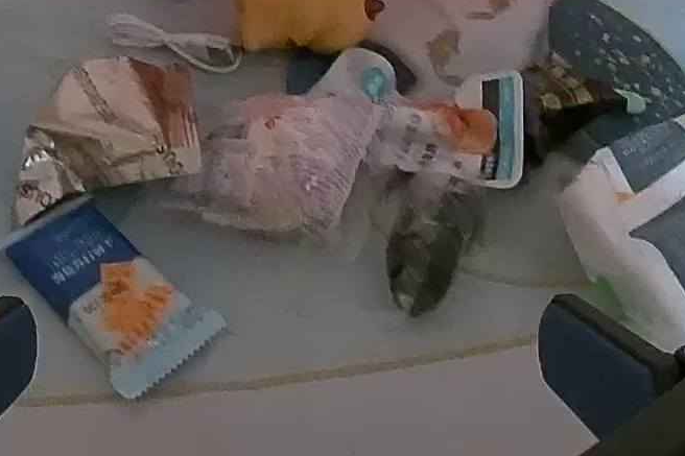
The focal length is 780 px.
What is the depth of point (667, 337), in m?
0.280
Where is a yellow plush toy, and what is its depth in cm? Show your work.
Position in the image: (299, 3)
Edges: (236, 3), (381, 9)
Apparent size = sqrt((381 - 236)^2 + (9 - 3)^2) = 145 px
Real size ≈ 7.8 cm
Distance from the camera = focal length * real size / apparent size = 780 * 7.8 / 145 = 42.0 cm
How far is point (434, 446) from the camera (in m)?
0.276
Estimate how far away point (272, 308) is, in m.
0.317
